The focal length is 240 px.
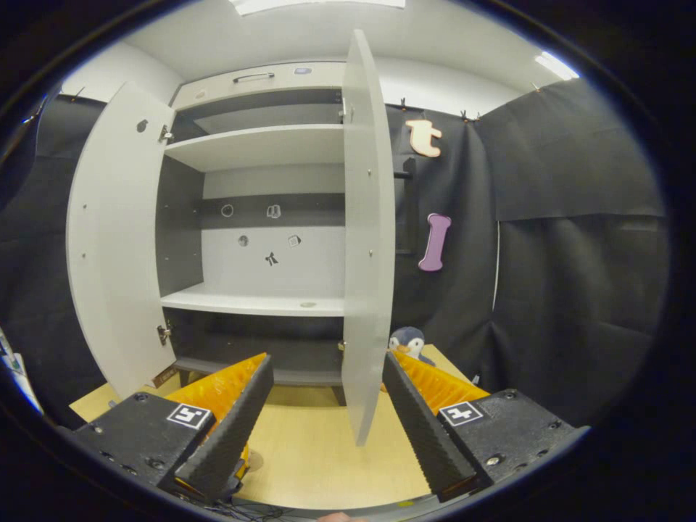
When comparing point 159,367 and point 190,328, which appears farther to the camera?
point 190,328

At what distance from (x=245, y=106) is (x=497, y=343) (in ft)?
4.997

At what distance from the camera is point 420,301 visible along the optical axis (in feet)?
3.441

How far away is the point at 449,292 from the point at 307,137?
37.66 inches

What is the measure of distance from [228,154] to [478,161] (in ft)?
3.732

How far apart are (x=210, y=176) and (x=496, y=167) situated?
128.9 cm

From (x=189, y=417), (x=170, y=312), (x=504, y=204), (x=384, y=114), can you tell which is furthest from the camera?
(x=504, y=204)

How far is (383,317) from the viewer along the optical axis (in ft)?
0.737

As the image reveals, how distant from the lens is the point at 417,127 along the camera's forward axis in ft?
3.164

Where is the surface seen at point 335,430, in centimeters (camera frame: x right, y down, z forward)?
(-1.5, 48.0, 43.4)

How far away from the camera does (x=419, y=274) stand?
3.383ft

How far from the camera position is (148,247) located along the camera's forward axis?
0.406 m

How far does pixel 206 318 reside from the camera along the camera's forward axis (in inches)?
27.82

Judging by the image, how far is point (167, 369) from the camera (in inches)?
17.32

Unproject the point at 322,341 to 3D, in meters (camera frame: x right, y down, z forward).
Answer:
(-0.084, 0.313, 0.753)

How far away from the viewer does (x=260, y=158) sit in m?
0.606

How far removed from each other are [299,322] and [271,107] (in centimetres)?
81.3

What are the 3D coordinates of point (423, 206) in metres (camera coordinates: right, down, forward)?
(0.345, -0.280, 0.991)

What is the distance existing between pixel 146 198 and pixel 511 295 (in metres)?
1.416

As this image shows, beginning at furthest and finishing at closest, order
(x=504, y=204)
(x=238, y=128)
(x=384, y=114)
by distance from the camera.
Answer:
(x=504, y=204) → (x=238, y=128) → (x=384, y=114)

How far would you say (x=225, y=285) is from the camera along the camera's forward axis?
2.427 feet

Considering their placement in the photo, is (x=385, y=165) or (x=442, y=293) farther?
(x=442, y=293)

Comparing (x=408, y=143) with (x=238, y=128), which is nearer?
(x=238, y=128)
